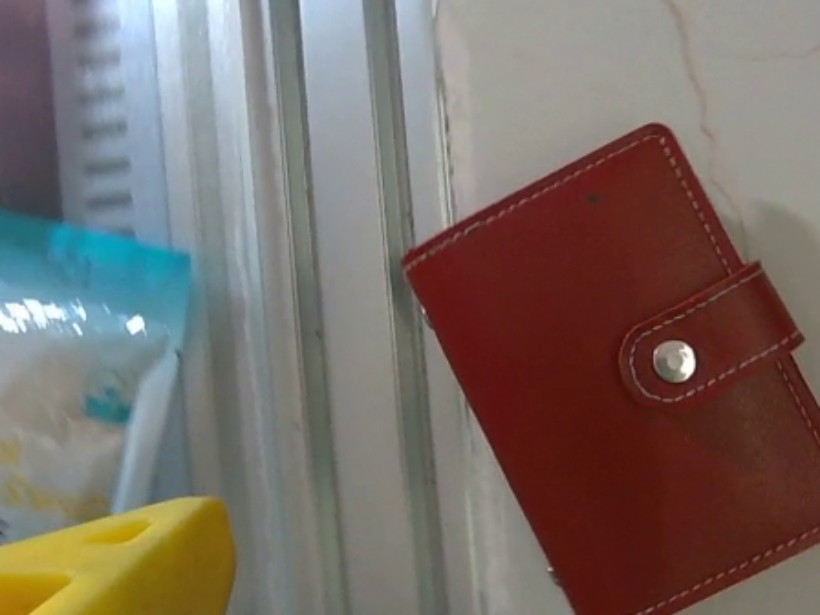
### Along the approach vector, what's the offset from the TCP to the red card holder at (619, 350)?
Roughly 7.3 cm.

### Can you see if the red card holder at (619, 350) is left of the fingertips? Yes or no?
No.

